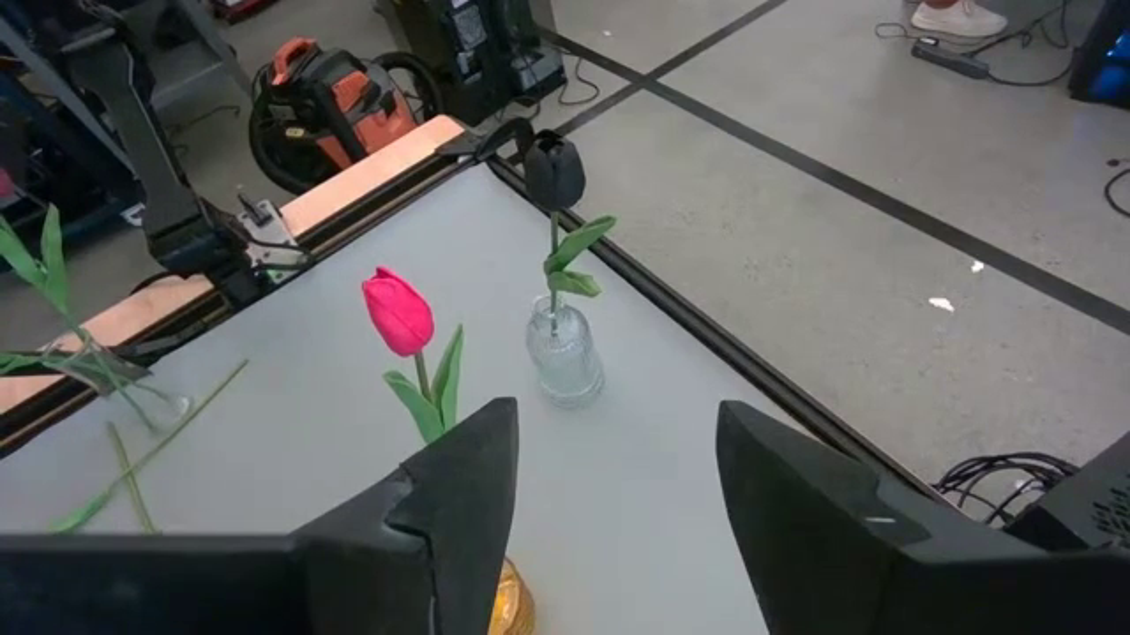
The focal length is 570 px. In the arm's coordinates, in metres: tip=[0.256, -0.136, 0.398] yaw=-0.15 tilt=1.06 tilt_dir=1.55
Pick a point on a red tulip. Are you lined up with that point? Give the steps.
Red tulip: pixel (398, 307)
Going straight down, the gripper lands: below the picture
Error right in the picture ~ -0.117 m
Error up in the picture ~ 0.126 m
Picture right, in the arm's axes = (cos(yaw), sin(yaw)) = (cos(-0.15), sin(-0.15)) = (0.989, -0.149)
Picture up, in the arm's axes = (-sin(yaw), cos(yaw)) = (0.149, 0.989)
Move = error right * picture right + error up * picture up = -0.117 * (0.989, -0.149) + 0.126 * (0.149, 0.989) = (-0.097, 0.142) m
Goal = tip + move = (0.256, -0.136) + (-0.097, 0.142) = (0.159, 0.006) m
Distance to move = sqrt((-0.097)**2 + 0.142**2) = 0.172 m
Lined up (within 0.02 m)? 0.172 >= 0.02, so no
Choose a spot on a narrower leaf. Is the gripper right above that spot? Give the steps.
Narrower leaf: pixel (567, 281)
Going straight down, the gripper lands: below the picture
Error right in the picture ~ -0.056 m
Error up in the picture ~ 0.220 m
Picture right, in the arm's axes = (cos(yaw), sin(yaw)) = (cos(-0.15), sin(-0.15)) = (0.989, -0.149)
Picture up, in the arm's axes = (-sin(yaw), cos(yaw)) = (0.149, 0.989)
Move = error right * picture right + error up * picture up = -0.056 * (0.989, -0.149) + 0.220 * (0.149, 0.989) = (-0.023, 0.226) m
Goal = tip + move = (0.256, -0.136) + (-0.023, 0.226) = (0.233, 0.090) m
Distance to move = sqrt((-0.023)**2 + 0.226**2) = 0.227 m
Lined up (within 0.02 m)? 0.227 >= 0.02, so no
